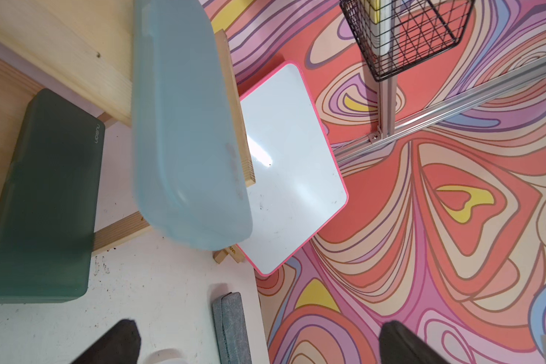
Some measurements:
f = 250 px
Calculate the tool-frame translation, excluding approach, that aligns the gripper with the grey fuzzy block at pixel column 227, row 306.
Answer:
Left: 62 millimetres / down: 281 millimetres
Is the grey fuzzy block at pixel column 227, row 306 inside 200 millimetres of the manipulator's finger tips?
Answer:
No
